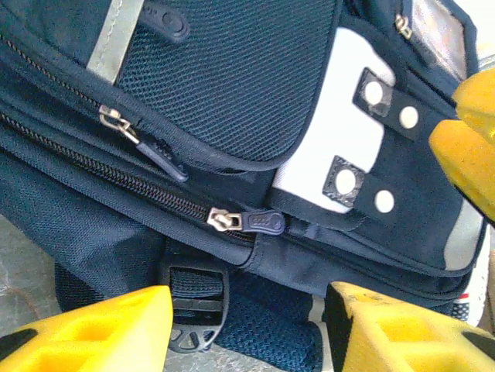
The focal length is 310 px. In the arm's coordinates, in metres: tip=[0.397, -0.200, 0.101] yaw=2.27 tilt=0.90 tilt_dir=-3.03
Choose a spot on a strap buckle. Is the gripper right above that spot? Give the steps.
Strap buckle: pixel (189, 311)
Going straight down, the gripper lands at: (183, 290)
Gap right in the image ≈ 0.003 m
Gap up in the image ≈ -0.009 m
Image right, in the arm's axes = (cos(yaw), sin(yaw)) = (cos(2.27), sin(2.27)) = (-0.644, 0.765)
Image up, in the arm's axes = (-sin(yaw), cos(yaw)) = (-0.765, -0.644)
Move = gap right × image right + gap up × image up = 0.003 × (-0.644, 0.765) + (-0.009) × (-0.765, -0.644) = (0.005, 0.008) m
Goal = tip + move = (0.397, -0.200) + (0.005, 0.008) = (0.402, -0.192) m
Distance to move = √(0.005² + 0.008²) = 0.009 m
Lined up (within 0.02 m)? 0.009 < 0.02, so yes
